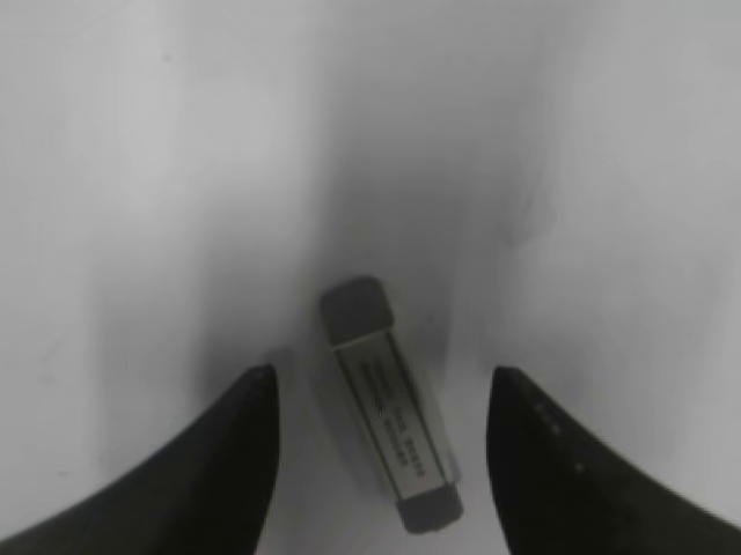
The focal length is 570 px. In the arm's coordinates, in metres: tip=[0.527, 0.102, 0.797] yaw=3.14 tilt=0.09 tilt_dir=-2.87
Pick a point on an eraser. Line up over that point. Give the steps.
Eraser: pixel (389, 405)
Spot straight below the gripper: (377, 392)
Offset right in the picture: about 0.002 m
Offset up in the picture: about -0.003 m
Picture right, in the arm's axes = (cos(yaw), sin(yaw)) = (cos(3.14), sin(3.14)) = (-1.000, 0.002)
Picture up, in the arm's axes = (-sin(yaw), cos(yaw)) = (-0.002, -1.000)
Move = offset right * picture right + offset up * picture up = 0.002 * (-1.000, 0.002) + (-0.003) * (-0.002, -1.000) = (-0.002, 0.003) m
Goal = tip + move = (0.527, 0.102) + (-0.002, 0.003) = (0.525, 0.105) m
Distance to move = sqrt((-0.002)^2 + 0.003^2) = 0.004 m
Lined up before moving (within 0.02 m)? 0.004 < 0.02, so yes
